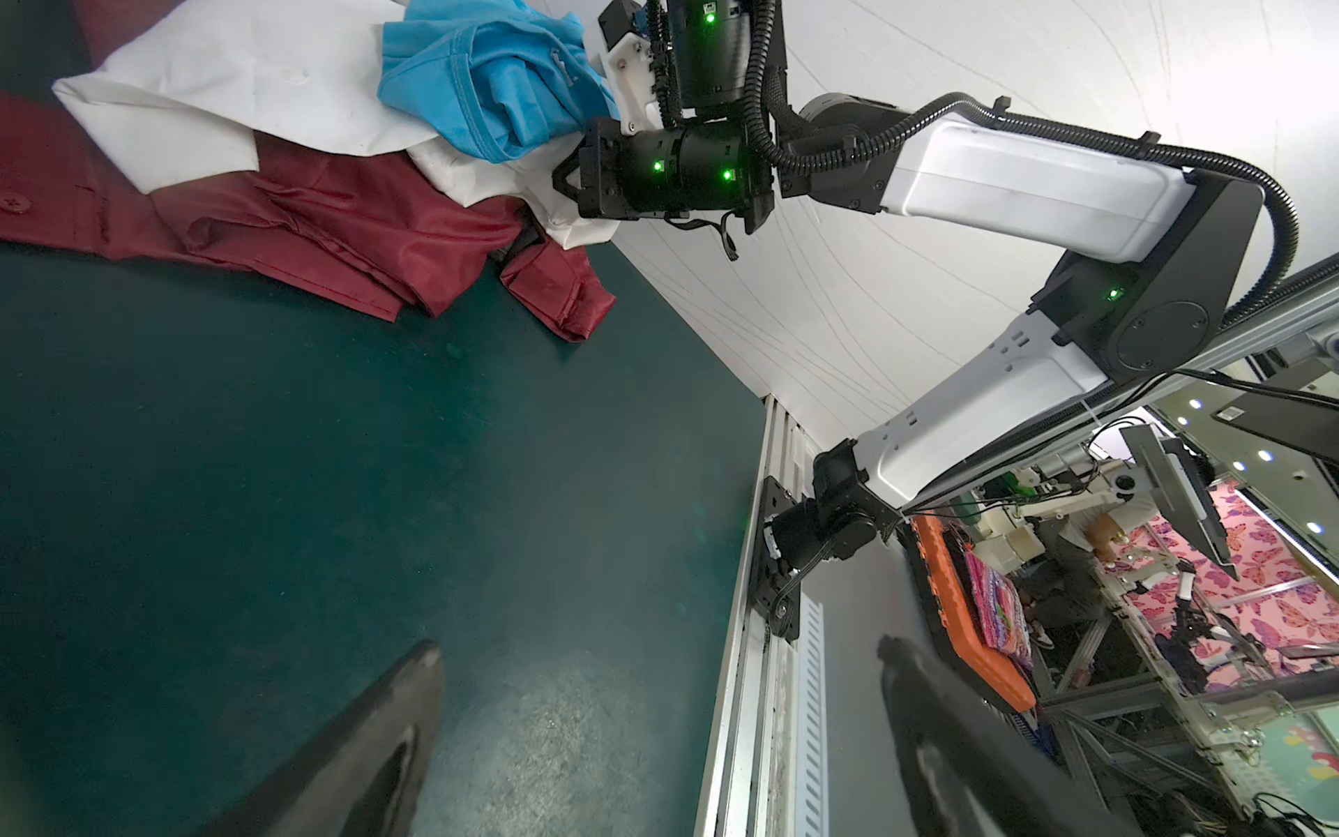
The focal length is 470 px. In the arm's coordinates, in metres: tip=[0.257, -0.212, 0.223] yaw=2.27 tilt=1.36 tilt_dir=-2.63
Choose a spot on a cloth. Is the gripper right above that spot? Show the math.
Cloth: pixel (216, 68)
Spot straight below the gripper: (337, 834)
Offset right in the image ≈ -0.250 m
Offset up in the image ≈ 0.338 m
Image right, in the arm's axes = (cos(yaw), sin(yaw)) = (cos(2.27), sin(2.27)) = (-0.644, 0.765)
Image up, in the arm's axes = (-sin(yaw), cos(yaw)) = (-0.765, -0.644)
Move = offset right × image right + offset up × image up = -0.250 × (-0.644, 0.765) + 0.338 × (-0.765, -0.644) = (-0.098, -0.409) m
Goal = tip + move = (0.257, -0.212) + (-0.098, -0.409) = (0.159, -0.621) m
Length of the move = √((-0.098)² + (-0.409)²) = 0.421 m
Lined up (within 0.02 m)? 0.421 ≥ 0.02, so no
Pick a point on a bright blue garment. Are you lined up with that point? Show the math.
Bright blue garment: pixel (485, 68)
Spot straight below the gripper: (337, 834)
Offset right in the image ≈ -0.120 m, ignoring height (the point only appears right of the landing spot because of the viewpoint)
Offset up in the image ≈ 0.376 m
Image right, in the arm's axes = (cos(yaw), sin(yaw)) = (cos(2.27), sin(2.27)) = (-0.644, 0.765)
Image up, in the arm's axes = (-sin(yaw), cos(yaw)) = (-0.765, -0.644)
Move = offset right × image right + offset up × image up = -0.120 × (-0.644, 0.765) + 0.376 × (-0.765, -0.644) = (-0.210, -0.334) m
Goal = tip + move = (0.257, -0.212) + (-0.210, -0.334) = (0.047, -0.546) m
Length of the move = √((-0.210)² + (-0.334)²) = 0.395 m
Lined up (within 0.02 m)? 0.395 ≥ 0.02, so no
